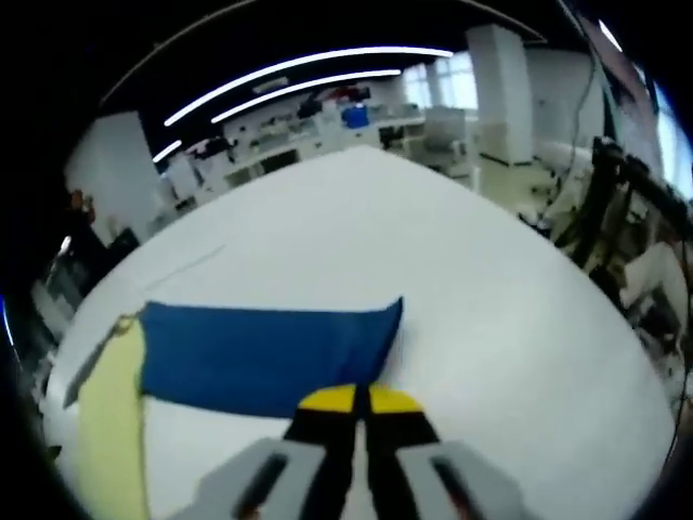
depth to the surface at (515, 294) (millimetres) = 154
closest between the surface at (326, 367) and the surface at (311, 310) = surface at (326, 367)
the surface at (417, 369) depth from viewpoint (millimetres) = 135
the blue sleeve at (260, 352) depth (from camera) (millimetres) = 169
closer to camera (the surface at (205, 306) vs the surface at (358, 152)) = surface at (205, 306)
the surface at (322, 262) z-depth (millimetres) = 245
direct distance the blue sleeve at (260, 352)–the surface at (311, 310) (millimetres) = 58
